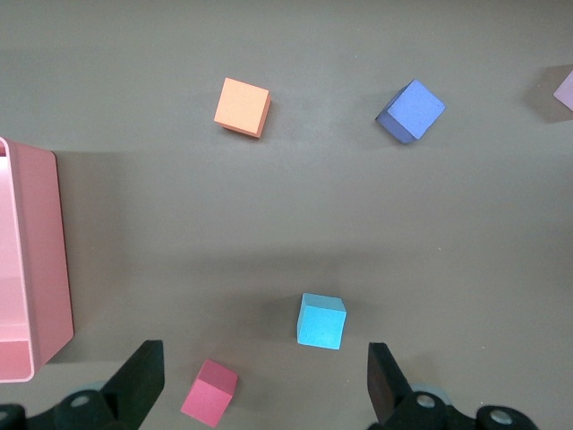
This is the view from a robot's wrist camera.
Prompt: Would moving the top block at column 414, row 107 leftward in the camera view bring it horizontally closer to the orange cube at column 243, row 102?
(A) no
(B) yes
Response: (B)

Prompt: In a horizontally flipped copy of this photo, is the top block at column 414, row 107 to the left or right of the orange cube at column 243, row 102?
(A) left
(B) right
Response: (A)

